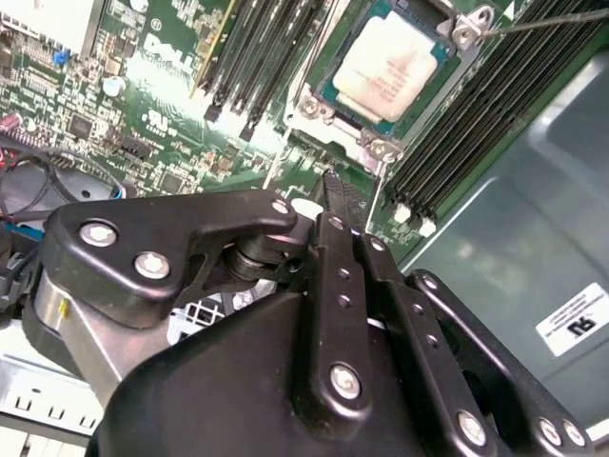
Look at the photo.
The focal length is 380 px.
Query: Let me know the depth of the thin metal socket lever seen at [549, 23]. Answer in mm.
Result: approximately 151 mm
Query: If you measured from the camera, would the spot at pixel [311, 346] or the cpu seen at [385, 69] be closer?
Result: the spot at pixel [311, 346]
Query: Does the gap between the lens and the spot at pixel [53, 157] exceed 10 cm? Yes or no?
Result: yes
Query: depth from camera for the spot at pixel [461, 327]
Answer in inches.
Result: approximately 4.2 in
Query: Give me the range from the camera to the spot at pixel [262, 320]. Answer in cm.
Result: approximately 7.6 cm
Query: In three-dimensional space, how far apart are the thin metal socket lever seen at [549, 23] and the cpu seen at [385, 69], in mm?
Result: approximately 71 mm
